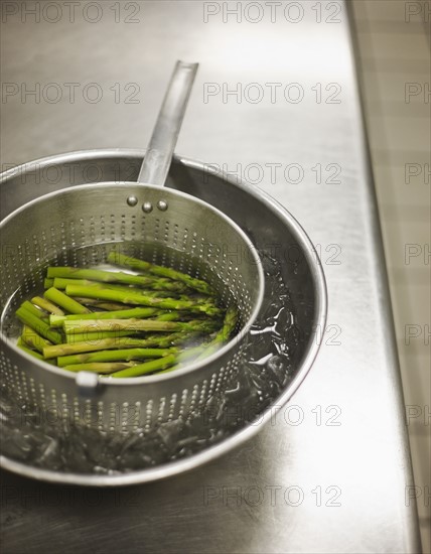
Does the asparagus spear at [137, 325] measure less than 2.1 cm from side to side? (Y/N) Y.
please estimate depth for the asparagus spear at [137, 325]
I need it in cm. Around 78.3 cm.
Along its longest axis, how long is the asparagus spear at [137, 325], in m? Around 0.133 m.
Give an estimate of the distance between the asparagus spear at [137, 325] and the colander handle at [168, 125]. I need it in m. Around 0.188 m.
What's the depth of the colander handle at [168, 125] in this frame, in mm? Around 820 mm.
